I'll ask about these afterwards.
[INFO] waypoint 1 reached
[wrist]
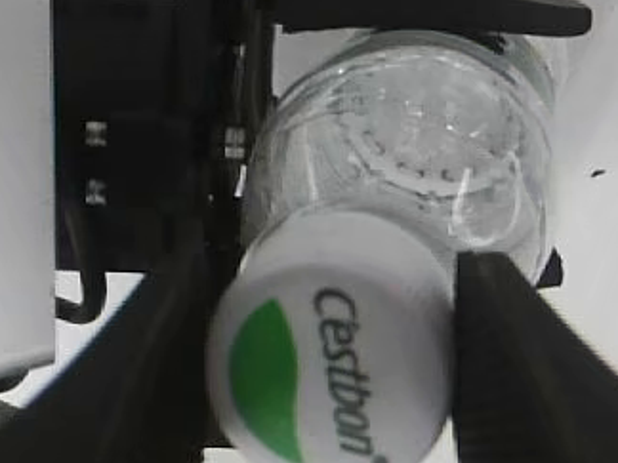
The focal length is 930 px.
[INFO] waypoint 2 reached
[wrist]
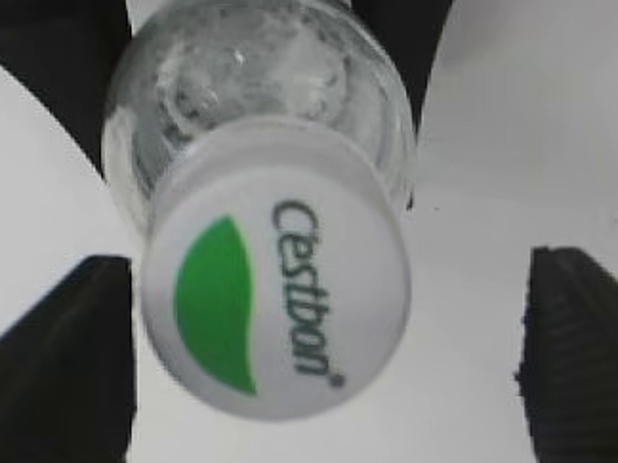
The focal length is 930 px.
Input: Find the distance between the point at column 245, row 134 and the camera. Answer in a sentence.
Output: That's 115mm.
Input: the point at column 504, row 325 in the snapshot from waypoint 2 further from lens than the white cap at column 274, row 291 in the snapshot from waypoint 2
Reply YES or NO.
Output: YES
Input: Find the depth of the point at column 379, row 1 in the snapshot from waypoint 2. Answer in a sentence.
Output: I'd estimate 192mm.
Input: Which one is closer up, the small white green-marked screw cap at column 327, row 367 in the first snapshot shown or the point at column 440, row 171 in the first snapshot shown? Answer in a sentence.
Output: The small white green-marked screw cap at column 327, row 367 in the first snapshot shown is nearer the lens.
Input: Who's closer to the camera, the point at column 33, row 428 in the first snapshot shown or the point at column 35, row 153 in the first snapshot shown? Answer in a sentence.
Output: The point at column 33, row 428 in the first snapshot shown is closest.
